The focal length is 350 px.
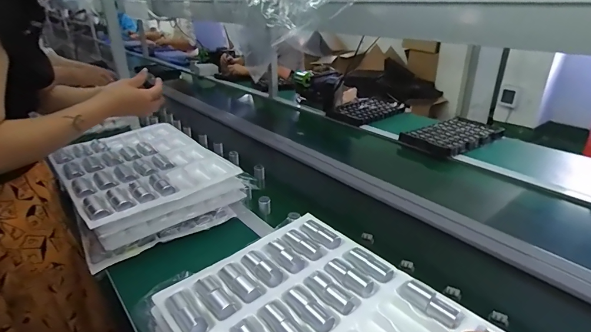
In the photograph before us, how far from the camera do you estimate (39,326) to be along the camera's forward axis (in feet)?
2.344

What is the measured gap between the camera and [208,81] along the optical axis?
2351 mm

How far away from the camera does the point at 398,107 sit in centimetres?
158.6

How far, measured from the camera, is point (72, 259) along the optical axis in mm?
763

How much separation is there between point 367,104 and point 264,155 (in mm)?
575

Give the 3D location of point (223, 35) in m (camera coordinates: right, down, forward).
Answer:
(-0.536, -0.982, 2.608)

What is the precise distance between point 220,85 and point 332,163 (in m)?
1.392

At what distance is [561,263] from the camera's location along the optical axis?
28.19 inches

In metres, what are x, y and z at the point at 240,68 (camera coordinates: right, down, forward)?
(-0.357, -0.632, 2.257)

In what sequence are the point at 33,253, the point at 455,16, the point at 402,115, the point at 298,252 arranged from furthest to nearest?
1. the point at 402,115
2. the point at 33,253
3. the point at 298,252
4. the point at 455,16

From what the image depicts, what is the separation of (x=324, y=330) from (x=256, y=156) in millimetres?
1391

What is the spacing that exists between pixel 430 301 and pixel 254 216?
0.496m

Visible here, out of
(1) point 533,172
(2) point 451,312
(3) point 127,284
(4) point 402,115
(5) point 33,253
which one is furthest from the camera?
(4) point 402,115

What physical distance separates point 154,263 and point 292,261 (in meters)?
0.363

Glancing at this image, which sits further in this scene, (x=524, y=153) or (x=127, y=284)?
(x=524, y=153)

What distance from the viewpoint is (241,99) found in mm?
2325

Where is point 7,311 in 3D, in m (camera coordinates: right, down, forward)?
(-0.548, 0.278, 0.664)

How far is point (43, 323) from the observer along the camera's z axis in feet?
2.347

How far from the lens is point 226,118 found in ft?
7.209

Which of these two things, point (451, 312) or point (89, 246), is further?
point (89, 246)

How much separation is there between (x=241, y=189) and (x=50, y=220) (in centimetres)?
39.5

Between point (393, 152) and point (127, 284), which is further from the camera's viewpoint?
point (393, 152)

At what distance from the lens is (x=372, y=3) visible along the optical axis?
1.446ft
